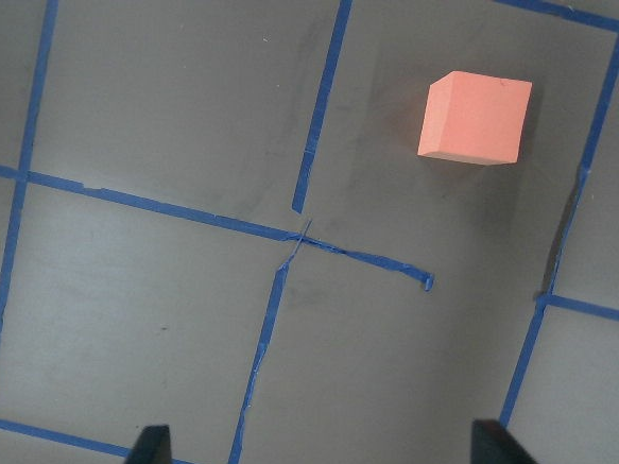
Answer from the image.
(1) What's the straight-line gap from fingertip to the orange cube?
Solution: 29.5 cm
